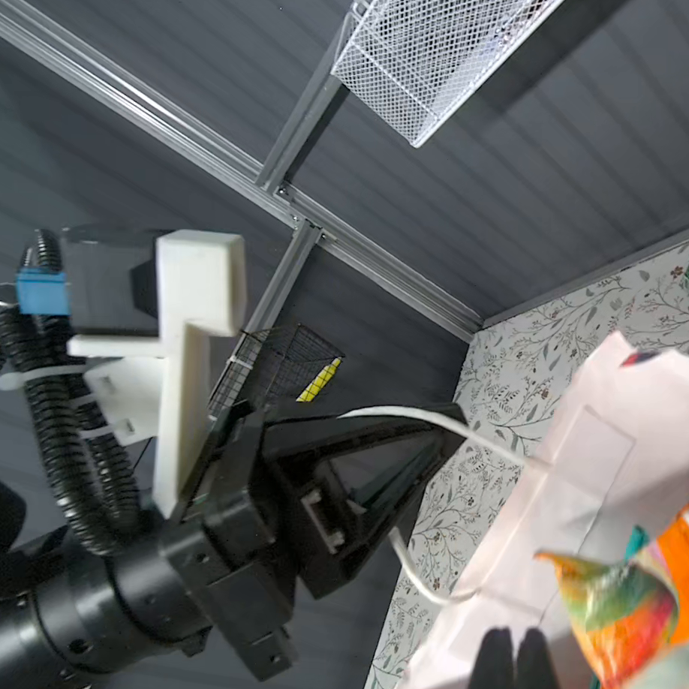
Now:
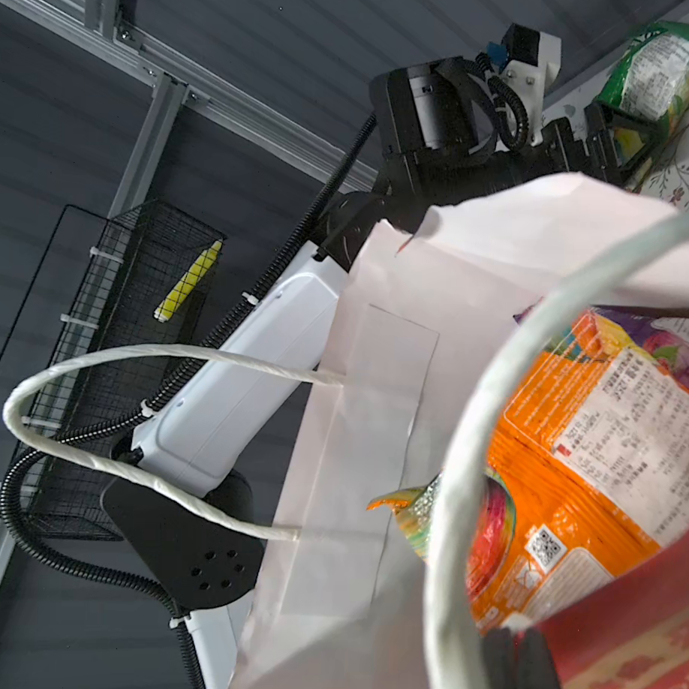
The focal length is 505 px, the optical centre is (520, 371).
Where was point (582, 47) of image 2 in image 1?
[654, 226]
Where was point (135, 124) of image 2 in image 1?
[277, 256]
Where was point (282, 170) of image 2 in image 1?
[383, 297]
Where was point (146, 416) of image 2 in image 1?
moved
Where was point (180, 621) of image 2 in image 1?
moved
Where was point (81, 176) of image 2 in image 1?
hidden
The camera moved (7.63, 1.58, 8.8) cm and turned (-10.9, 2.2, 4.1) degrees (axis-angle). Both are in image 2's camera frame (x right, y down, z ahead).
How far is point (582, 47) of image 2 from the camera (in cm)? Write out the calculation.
In image 1: (654, 226)
Lens distortion: small, but non-square pixels can throw off triangulation
Estimated depth ≈ 59.5 cm
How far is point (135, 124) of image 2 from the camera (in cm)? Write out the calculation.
In image 1: (277, 256)
Lens distortion: small, but non-square pixels can throw off triangulation
Estimated depth ≈ 70.1 cm
